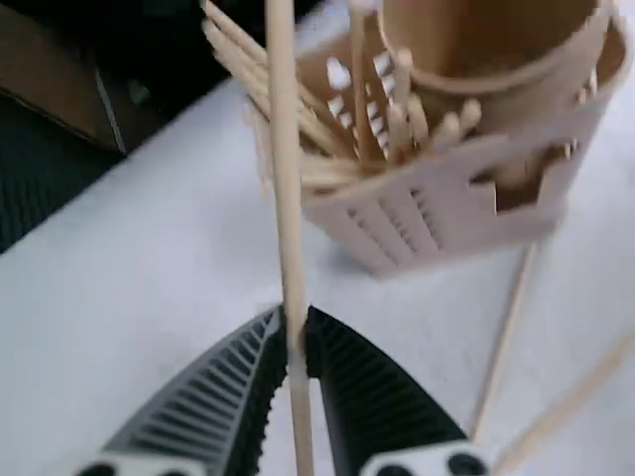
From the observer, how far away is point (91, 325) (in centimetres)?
39.6

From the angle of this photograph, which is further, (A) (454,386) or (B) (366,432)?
(A) (454,386)

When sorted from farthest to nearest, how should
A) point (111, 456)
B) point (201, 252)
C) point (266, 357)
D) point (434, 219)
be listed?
point (201, 252) → point (434, 219) → point (266, 357) → point (111, 456)

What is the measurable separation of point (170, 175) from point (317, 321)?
0.301 meters

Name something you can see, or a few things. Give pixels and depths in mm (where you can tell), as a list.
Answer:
- wooden chopstick [285, 198]
- basket [446, 214]: 228 mm

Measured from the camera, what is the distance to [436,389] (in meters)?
0.280

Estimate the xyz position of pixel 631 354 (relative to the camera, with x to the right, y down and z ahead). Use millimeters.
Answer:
(181, 68, 252)

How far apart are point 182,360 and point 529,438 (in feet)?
0.811

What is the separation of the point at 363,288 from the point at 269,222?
9.1 centimetres

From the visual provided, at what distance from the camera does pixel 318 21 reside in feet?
1.169

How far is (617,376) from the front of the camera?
25.2 centimetres

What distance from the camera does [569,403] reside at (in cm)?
25.7

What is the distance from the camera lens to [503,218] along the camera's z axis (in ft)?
0.811

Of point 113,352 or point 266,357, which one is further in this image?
point 113,352

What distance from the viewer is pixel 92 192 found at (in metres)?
0.421

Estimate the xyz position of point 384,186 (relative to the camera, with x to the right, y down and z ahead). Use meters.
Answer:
(0.032, -0.019, 0.188)

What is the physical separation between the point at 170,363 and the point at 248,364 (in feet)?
0.902

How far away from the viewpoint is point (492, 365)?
0.894ft
